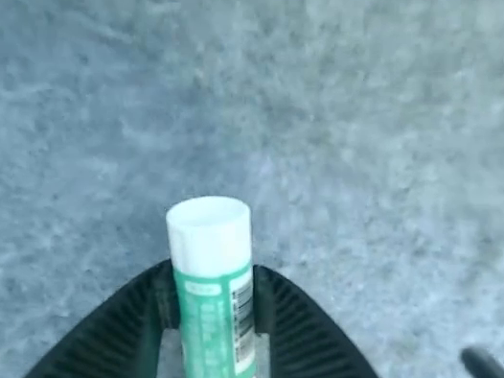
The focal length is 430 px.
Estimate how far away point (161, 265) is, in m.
0.133
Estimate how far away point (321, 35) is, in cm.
11.4
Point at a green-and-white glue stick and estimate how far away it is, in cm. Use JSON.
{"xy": [209, 244], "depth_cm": 10.6}
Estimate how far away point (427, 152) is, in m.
0.121
